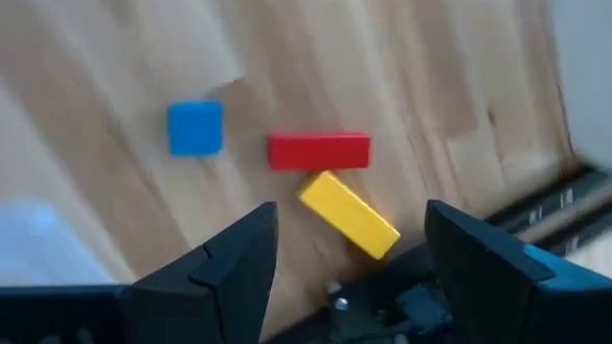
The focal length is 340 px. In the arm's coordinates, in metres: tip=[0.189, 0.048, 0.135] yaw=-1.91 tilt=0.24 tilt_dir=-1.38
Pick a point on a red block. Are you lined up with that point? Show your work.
Red block: pixel (336, 150)
Where the gripper would land: (297, 138)
Error right in the picture ≈ 0.029 m
Error up in the picture ≈ -0.009 m
Picture right, in the arm's axes = (cos(yaw), sin(yaw)) = (cos(-1.91), sin(-1.91)) = (-0.333, -0.943)
Picture up, in the arm's axes = (-sin(yaw), cos(yaw)) = (0.943, -0.333)
Move = error right × picture right + error up × picture up = 0.029 × (-0.333, -0.943) + (-0.009) × (0.943, -0.333) = (-0.018, -0.024) m
Goal = tip + move = (0.189, 0.048) + (-0.018, -0.024) = (0.171, 0.024) m
Distance to move = √((-0.018)² + (-0.024)²) = 0.030 m
Lined up (within 0.02 m)? 0.030 ≥ 0.02, so no
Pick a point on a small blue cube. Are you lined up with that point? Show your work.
Small blue cube: pixel (195, 117)
Where the gripper would land: (297, 138)
Error right in the picture ≈ -0.064 m
Error up in the picture ≈ 0.019 m
Picture right, in the arm's axes = (cos(yaw), sin(yaw)) = (cos(-1.91), sin(-1.91)) = (-0.333, -0.943)
Picture up, in the arm's axes = (-sin(yaw), cos(yaw)) = (0.943, -0.333)
Move = error right × picture right + error up × picture up = -0.064 × (-0.333, -0.943) + 0.019 × (0.943, -0.333) = (0.039, 0.054) m
Goal = tip + move = (0.189, 0.048) + (0.039, 0.054) = (0.228, 0.102) m
Distance to move = √(0.039² + 0.054²) = 0.067 m
Lined up (within 0.02 m)? 0.067 ≥ 0.02, so no
